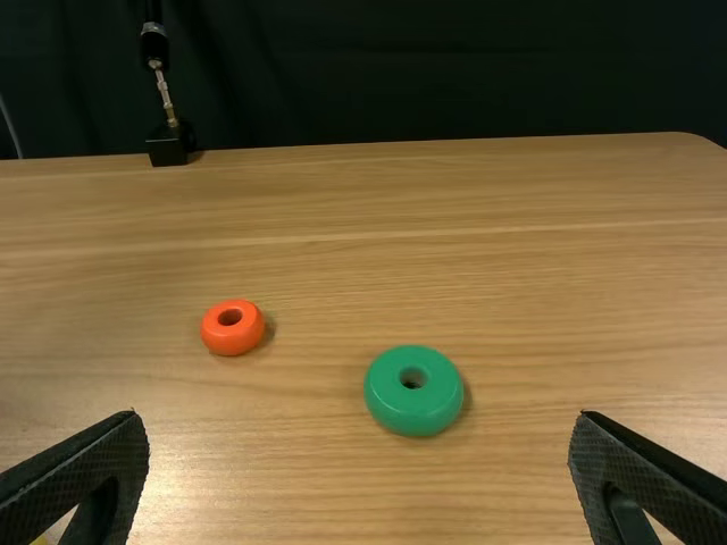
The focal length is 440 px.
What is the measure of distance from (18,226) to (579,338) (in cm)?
54.0

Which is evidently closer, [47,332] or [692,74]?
[47,332]

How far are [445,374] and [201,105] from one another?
0.615 meters

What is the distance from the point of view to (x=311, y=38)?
628 millimetres

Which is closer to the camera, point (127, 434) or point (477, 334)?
point (127, 434)

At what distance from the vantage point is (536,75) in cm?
63.9

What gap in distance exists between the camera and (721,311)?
320mm

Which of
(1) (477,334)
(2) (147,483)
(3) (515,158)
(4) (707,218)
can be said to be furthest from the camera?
(3) (515,158)

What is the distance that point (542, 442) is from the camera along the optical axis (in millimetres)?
244

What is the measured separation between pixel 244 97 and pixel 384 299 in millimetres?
486

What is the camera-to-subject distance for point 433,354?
0.271 meters

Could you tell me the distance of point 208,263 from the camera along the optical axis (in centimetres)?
39.0

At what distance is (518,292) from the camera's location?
0.346m

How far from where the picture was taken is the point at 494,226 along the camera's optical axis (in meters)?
0.423

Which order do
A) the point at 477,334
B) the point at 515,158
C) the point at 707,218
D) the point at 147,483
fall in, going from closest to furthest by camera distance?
the point at 147,483
the point at 477,334
the point at 707,218
the point at 515,158

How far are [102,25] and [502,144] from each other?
57.8cm

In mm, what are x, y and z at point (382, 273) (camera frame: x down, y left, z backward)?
(-1, -22, -372)

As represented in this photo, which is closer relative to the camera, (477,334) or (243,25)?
(477,334)

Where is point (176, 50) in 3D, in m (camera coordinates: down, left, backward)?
(-0.331, 0.265, -0.644)

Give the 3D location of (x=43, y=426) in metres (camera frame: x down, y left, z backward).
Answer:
(0.092, 0.188, -0.263)

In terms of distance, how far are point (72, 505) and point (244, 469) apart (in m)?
0.179

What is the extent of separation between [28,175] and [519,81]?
2.250 ft

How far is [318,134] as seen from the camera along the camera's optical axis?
0.708 metres
